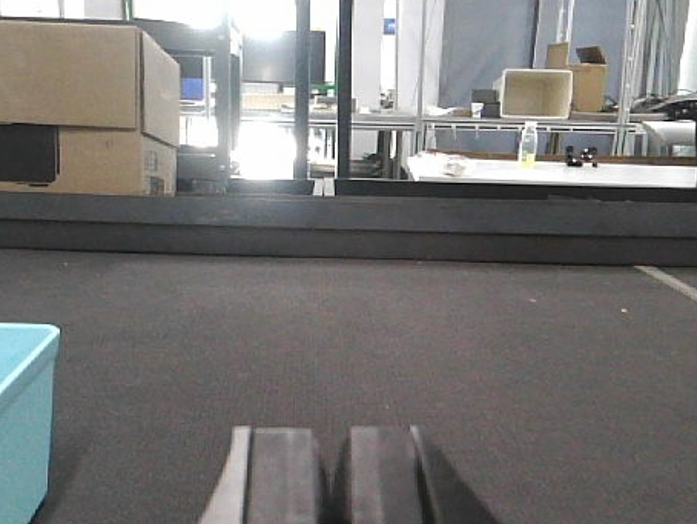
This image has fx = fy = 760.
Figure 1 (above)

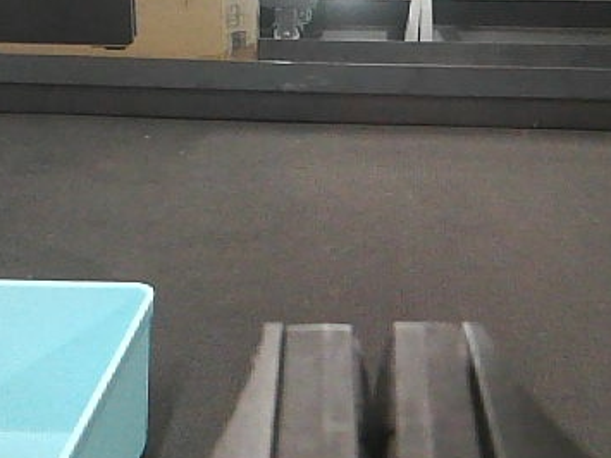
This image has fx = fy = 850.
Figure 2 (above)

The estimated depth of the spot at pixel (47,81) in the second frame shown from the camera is 103.0 cm.
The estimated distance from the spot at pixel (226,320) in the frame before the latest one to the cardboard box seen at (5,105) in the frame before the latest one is 46.0 cm.
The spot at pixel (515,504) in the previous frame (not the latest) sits 44.0 cm from the camera.
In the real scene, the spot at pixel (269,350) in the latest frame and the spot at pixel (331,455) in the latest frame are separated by 2.1 cm, point to point.
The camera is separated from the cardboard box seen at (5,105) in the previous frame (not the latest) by 95.2 cm.
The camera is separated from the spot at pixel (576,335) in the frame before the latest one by 72.7 cm.
